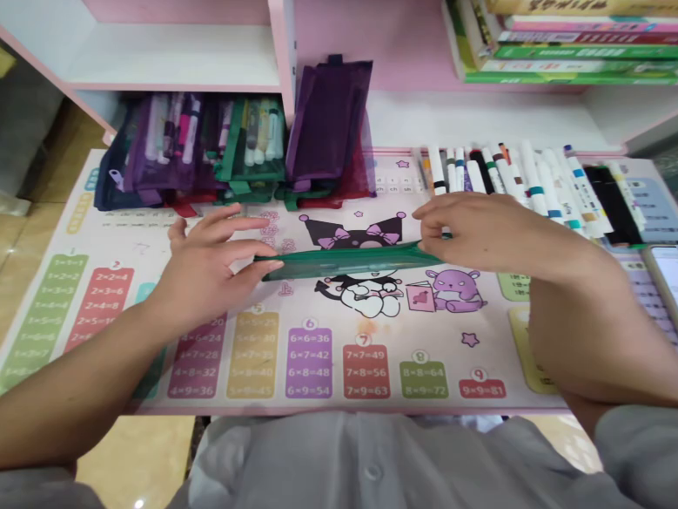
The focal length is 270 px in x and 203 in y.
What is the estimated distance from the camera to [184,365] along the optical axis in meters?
0.280

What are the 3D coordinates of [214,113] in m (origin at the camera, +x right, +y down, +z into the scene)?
(-0.163, -0.247, 0.322)

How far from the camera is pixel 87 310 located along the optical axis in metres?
0.283

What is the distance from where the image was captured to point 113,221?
31.5cm

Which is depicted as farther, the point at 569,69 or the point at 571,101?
the point at 571,101

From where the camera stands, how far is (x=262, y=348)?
29.4cm

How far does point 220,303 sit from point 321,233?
0.564 feet

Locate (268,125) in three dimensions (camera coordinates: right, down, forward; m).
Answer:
(-0.088, -0.216, 0.315)

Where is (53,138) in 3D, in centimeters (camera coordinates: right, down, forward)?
(-120.3, -64.7, 98.1)

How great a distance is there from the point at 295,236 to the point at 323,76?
0.298 meters

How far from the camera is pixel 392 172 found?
0.377m

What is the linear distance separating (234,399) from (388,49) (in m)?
0.632

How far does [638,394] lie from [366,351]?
203 millimetres

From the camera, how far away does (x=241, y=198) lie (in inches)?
12.49

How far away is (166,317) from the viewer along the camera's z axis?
0.637 feet

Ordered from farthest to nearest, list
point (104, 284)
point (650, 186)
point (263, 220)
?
point (650, 186), point (104, 284), point (263, 220)

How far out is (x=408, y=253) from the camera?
273 millimetres

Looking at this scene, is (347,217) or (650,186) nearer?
(347,217)

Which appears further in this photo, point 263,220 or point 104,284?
point 104,284

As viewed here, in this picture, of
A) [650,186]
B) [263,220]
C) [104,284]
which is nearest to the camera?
[263,220]

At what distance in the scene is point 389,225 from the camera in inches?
13.86

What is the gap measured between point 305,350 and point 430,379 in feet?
0.444

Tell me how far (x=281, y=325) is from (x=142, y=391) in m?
0.157
